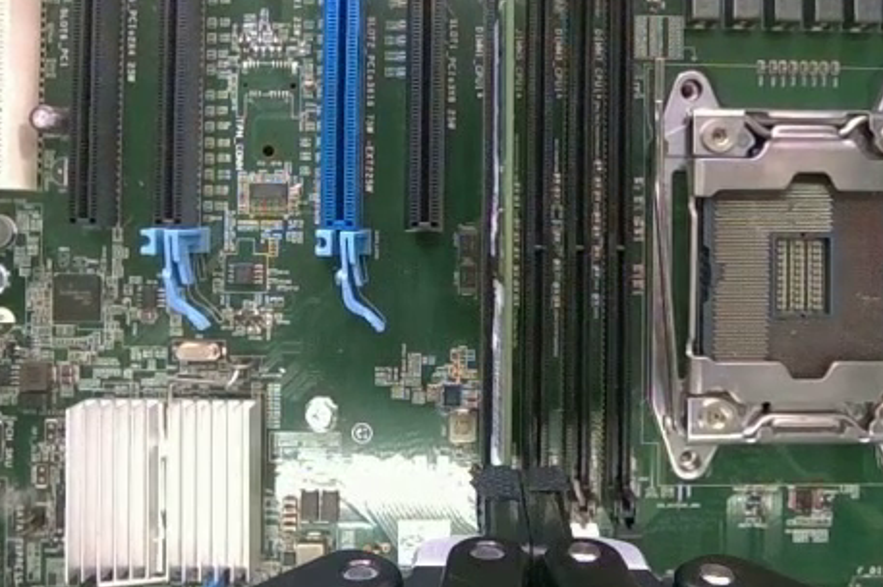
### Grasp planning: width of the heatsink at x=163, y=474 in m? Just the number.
0.045

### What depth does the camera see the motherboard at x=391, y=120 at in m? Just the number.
0.195

